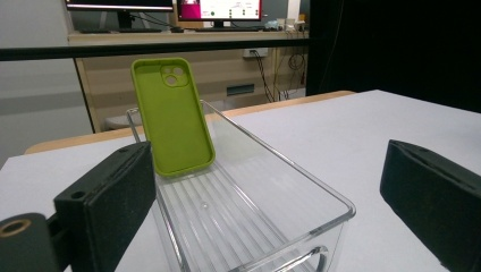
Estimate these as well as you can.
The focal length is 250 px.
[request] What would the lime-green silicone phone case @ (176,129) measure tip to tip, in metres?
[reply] 0.151 m
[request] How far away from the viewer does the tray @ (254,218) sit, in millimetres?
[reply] 231 mm
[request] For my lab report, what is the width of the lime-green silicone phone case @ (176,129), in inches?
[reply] 2.9 in
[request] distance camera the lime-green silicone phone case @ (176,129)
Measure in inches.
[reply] 12.2 in
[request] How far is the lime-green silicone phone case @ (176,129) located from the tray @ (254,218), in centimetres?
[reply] 14.9 cm
